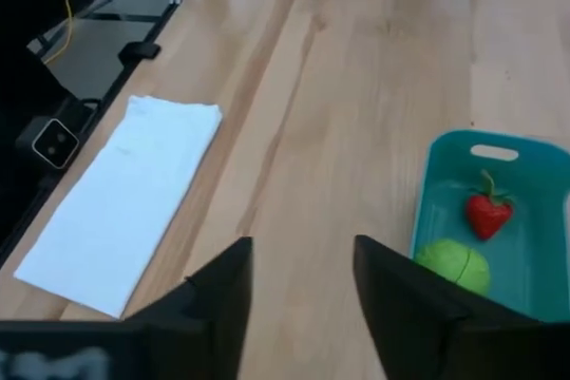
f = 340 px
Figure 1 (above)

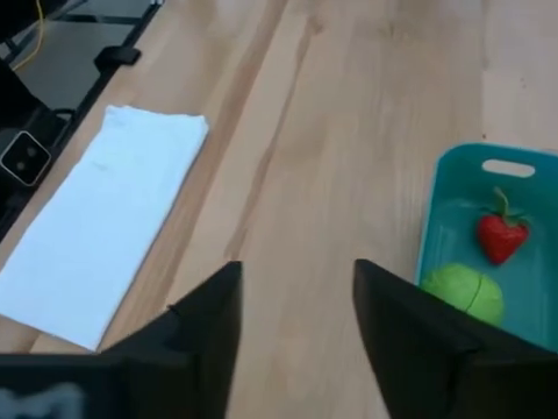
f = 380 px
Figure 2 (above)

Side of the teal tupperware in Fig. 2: right.
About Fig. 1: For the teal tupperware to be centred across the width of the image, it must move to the left.
